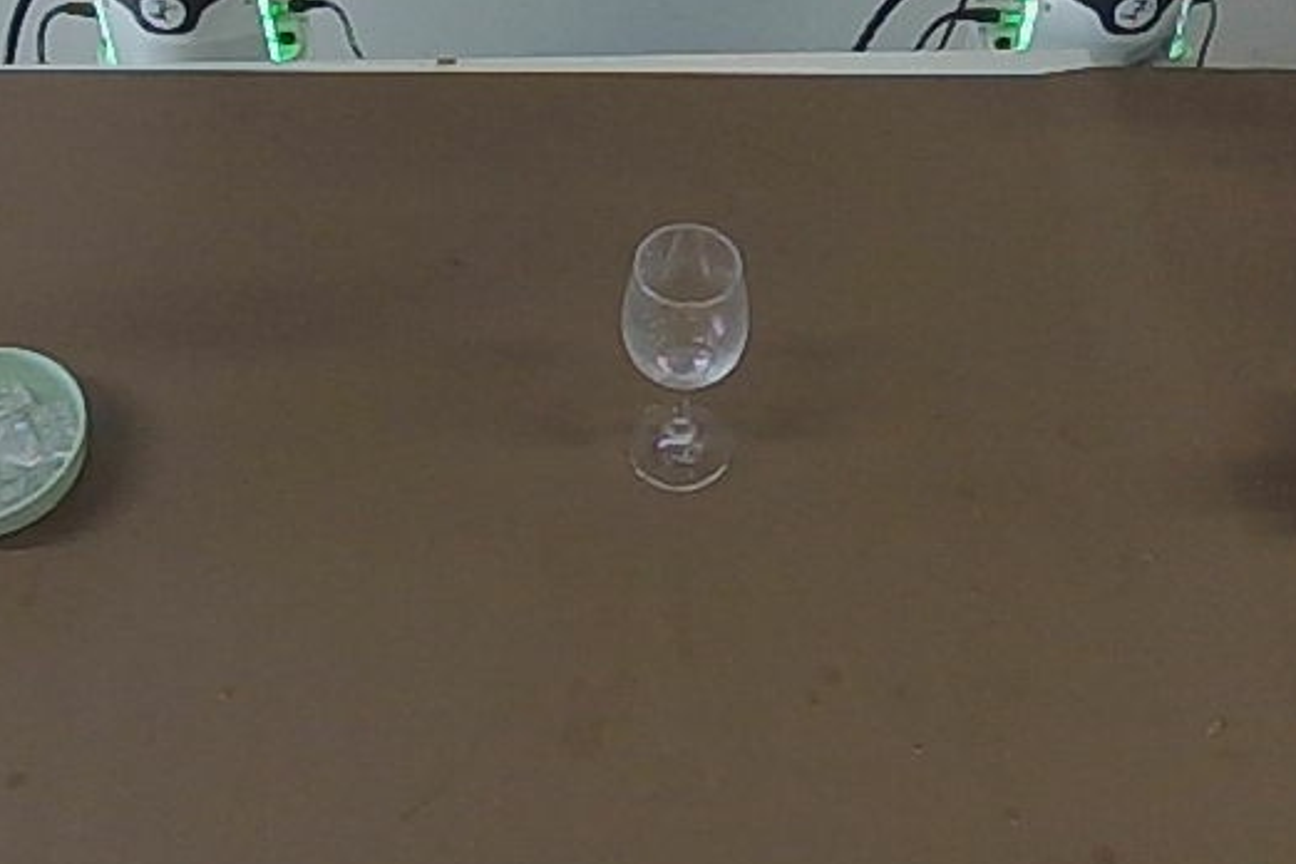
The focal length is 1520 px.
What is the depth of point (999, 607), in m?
0.97
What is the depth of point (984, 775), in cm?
90.8
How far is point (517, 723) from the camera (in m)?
0.92
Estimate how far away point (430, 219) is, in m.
1.15
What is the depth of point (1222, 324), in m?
1.10
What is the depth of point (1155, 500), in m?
1.02
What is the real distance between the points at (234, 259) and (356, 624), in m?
0.32
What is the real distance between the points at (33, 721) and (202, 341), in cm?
28.9
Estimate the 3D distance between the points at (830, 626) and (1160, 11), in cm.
66.9
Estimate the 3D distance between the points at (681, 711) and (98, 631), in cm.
36.7
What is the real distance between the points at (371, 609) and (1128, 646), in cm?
47.9
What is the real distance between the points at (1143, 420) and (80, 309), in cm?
75.7
